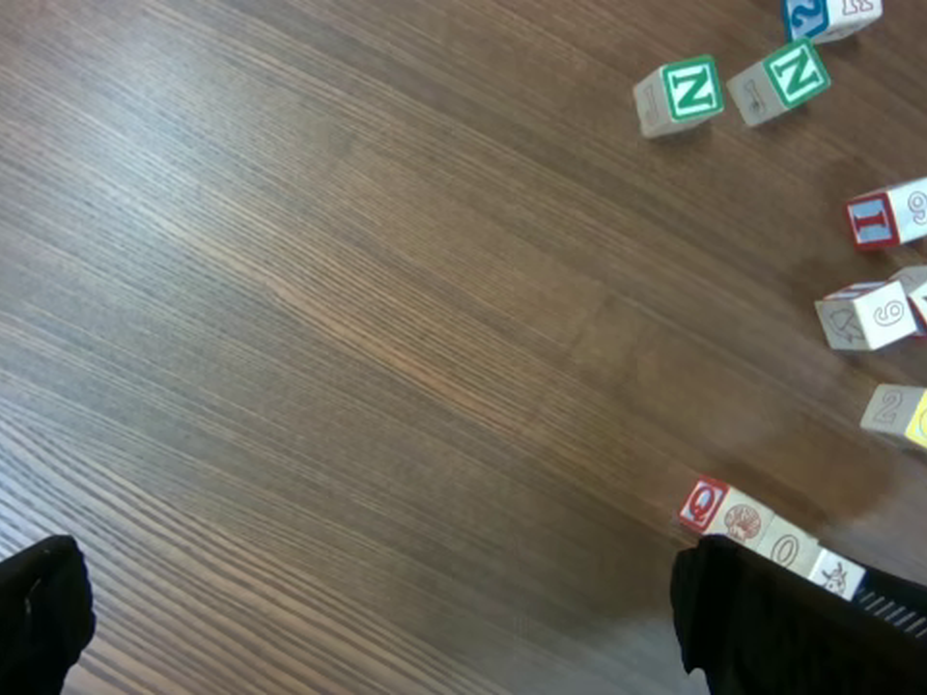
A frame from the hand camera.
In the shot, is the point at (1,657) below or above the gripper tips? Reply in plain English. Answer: In the shot, the point at (1,657) is below the gripper tips.
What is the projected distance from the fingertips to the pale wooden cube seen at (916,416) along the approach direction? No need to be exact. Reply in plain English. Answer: About 217 millimeters.
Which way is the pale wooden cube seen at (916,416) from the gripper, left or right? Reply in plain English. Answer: Hmm, right.
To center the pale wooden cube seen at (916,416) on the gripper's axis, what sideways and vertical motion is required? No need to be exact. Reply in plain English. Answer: It's 286 millimeters right and 109 millimeters down.
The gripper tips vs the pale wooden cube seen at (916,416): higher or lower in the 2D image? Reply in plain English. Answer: In the 2D image, the gripper tips appear lower than the pale wooden cube seen at (916,416).
